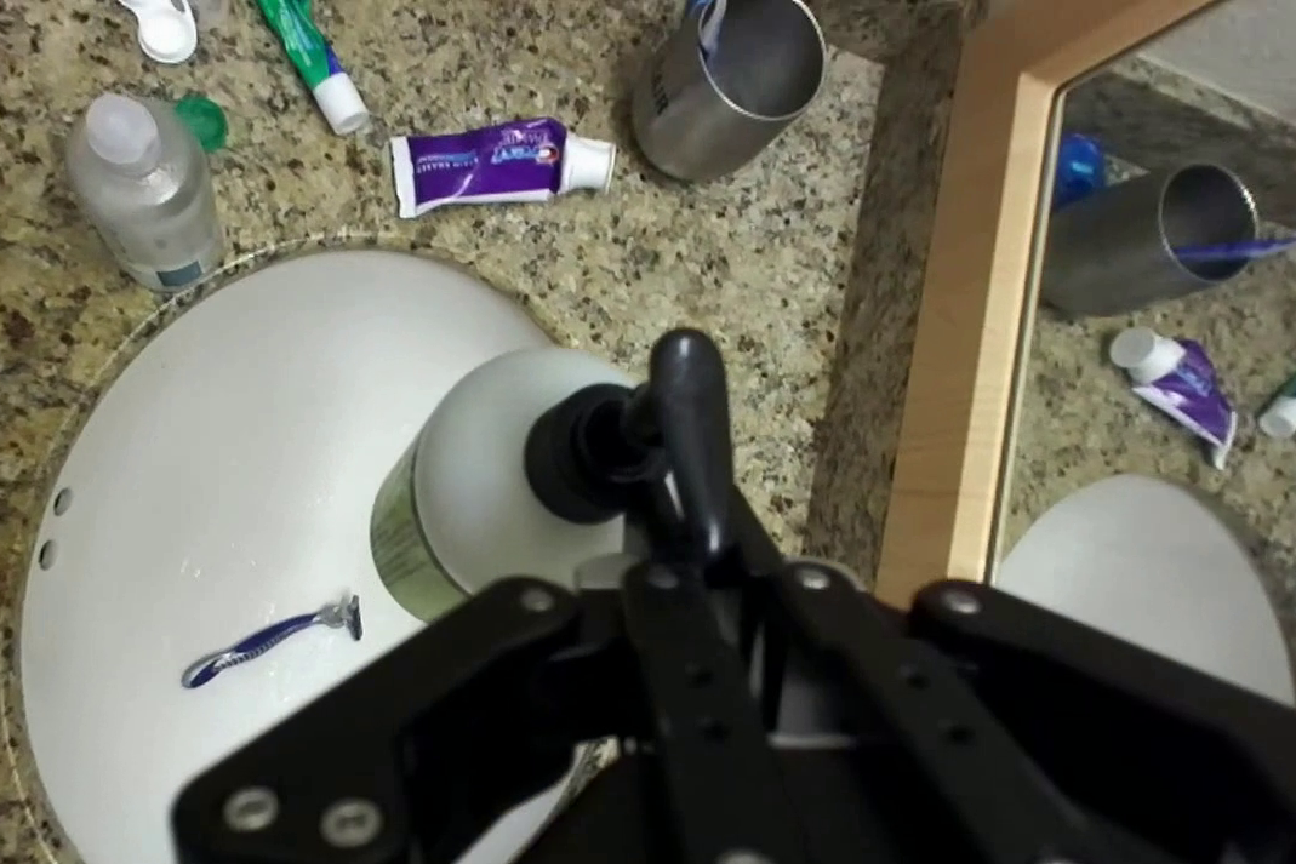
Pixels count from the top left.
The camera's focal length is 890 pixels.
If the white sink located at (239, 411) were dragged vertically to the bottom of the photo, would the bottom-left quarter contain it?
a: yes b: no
a: yes
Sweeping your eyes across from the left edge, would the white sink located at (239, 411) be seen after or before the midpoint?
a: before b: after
a: before
